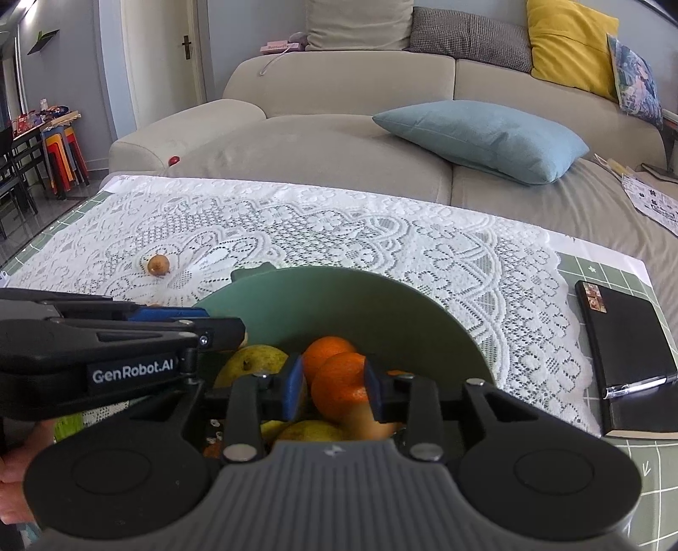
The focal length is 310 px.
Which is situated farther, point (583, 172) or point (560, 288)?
point (583, 172)

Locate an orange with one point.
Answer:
(341,383)

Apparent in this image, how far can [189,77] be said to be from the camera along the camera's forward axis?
2.298 meters

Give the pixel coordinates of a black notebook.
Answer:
(627, 360)

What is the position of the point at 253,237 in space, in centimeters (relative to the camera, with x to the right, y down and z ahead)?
(-10.7, -6.3, 41.1)

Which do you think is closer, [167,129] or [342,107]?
[167,129]

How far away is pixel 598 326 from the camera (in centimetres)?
25.1

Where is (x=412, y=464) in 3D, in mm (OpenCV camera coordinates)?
(14, 32, 50)

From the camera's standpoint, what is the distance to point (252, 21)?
1.117 meters

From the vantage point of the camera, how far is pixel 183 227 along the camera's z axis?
44.6 cm

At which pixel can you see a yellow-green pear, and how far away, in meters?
(254, 363), 0.174 meters

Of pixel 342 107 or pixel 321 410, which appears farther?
pixel 342 107

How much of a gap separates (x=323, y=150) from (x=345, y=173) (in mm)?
125

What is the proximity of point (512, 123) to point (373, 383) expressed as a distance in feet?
2.129

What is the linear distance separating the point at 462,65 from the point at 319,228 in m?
0.998

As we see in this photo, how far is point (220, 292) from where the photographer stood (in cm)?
20.5

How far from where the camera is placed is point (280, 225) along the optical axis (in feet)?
1.422

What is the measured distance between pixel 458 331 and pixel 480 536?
15.2 cm

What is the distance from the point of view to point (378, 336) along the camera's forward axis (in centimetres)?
22.0

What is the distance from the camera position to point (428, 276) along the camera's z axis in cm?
33.9

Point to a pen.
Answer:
(638,386)
